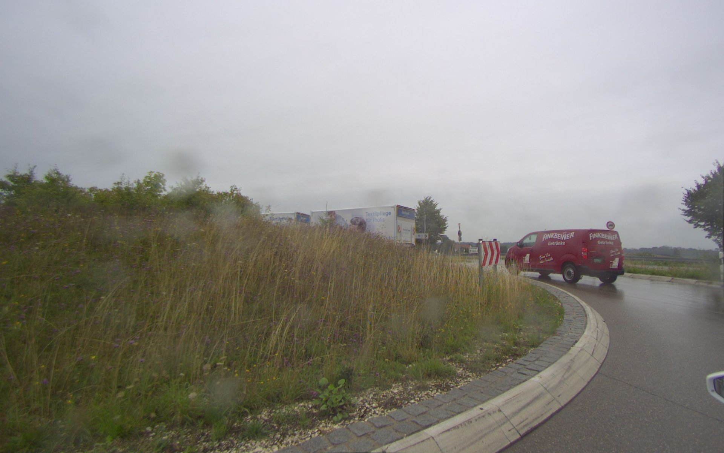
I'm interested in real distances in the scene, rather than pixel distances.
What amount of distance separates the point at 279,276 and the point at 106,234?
10.5 ft

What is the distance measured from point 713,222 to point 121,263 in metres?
29.1

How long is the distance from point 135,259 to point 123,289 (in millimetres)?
1244

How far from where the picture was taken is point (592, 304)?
27.1 feet

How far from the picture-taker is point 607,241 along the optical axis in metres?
12.8

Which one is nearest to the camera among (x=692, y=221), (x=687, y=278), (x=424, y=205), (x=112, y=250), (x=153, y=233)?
(x=112, y=250)

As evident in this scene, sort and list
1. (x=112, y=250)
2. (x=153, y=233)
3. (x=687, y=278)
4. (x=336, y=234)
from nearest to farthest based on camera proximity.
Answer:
1. (x=112, y=250)
2. (x=153, y=233)
3. (x=336, y=234)
4. (x=687, y=278)

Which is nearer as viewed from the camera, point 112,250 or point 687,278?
point 112,250

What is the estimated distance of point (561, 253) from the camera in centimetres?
1371

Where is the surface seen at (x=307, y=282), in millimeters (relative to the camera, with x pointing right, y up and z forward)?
(-876, -777, 5646)

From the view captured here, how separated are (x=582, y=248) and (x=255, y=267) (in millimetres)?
11651

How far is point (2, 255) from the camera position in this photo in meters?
4.78

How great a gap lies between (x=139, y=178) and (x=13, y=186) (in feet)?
9.90

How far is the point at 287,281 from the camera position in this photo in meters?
5.66

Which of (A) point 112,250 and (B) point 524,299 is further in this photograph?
(B) point 524,299

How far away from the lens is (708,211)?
2195cm

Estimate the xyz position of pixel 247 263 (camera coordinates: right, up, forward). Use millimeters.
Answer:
(-1877, -527, 5953)

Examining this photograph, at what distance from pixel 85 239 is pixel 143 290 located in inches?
78.6

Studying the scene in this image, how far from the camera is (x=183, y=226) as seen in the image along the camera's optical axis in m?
6.98

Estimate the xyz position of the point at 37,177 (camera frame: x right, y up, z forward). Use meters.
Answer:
(-8.74, 1.31, 9.93)

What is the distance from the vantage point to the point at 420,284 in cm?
708

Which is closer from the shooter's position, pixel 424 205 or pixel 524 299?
pixel 524 299

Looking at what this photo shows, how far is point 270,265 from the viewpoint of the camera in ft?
19.4
